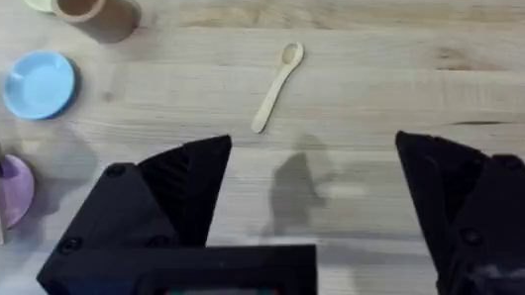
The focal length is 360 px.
Input: For my lab report, what is the width of the light blue plate near 39,84 in mm? Roughly is fine.
Output: Roughly 84 millimetres.
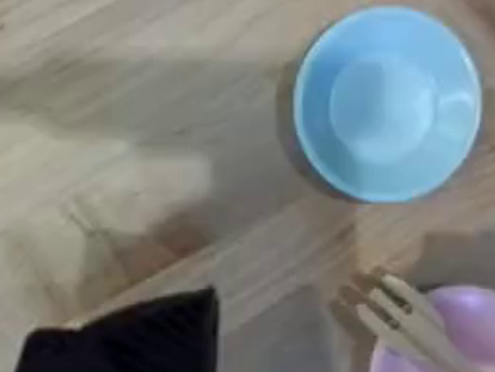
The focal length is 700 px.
Input: For my lab report, what is the width of the blue plate near 386,103 in mm? Roughly is fine.
Output: Roughly 80 millimetres.
